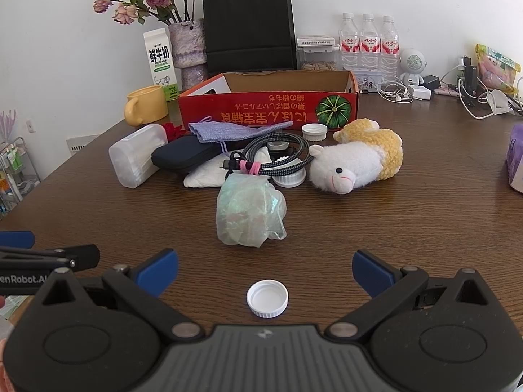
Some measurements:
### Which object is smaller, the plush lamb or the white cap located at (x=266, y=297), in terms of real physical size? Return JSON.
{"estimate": "white cap"}

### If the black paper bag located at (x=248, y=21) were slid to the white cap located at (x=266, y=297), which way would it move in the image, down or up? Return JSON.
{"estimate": "down"}

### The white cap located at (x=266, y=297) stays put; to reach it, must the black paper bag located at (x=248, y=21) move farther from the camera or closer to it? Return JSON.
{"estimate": "closer"}

